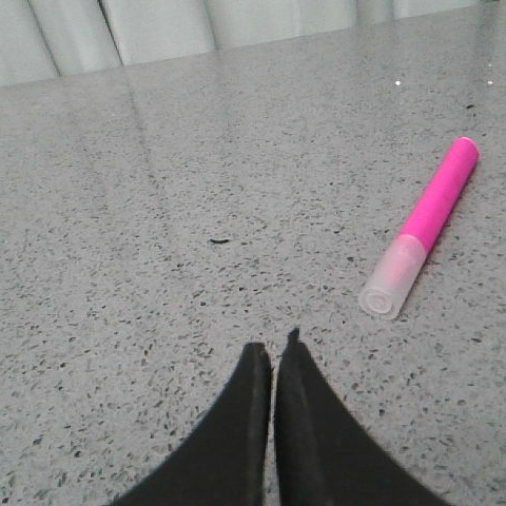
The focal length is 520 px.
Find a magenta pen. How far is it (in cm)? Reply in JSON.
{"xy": [385, 292], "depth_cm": 20.3}
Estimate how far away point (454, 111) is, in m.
0.339
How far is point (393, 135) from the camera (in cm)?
32.4
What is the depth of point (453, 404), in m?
0.159
